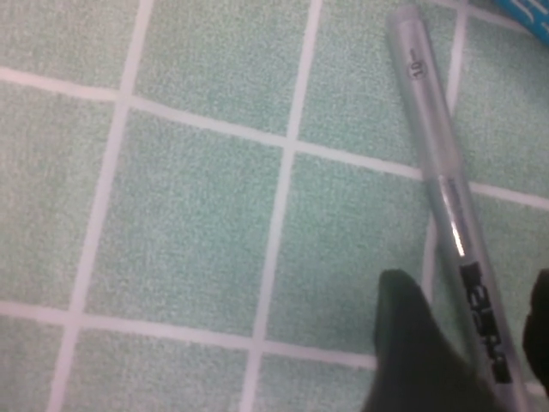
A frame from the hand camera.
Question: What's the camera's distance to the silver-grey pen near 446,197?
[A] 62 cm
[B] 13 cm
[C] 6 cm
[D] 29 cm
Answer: [B] 13 cm

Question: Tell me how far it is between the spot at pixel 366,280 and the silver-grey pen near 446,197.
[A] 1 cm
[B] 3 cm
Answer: [B] 3 cm

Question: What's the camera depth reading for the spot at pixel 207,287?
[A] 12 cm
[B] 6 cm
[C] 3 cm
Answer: [A] 12 cm

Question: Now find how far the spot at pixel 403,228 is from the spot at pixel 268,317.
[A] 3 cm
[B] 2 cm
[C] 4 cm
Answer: [C] 4 cm

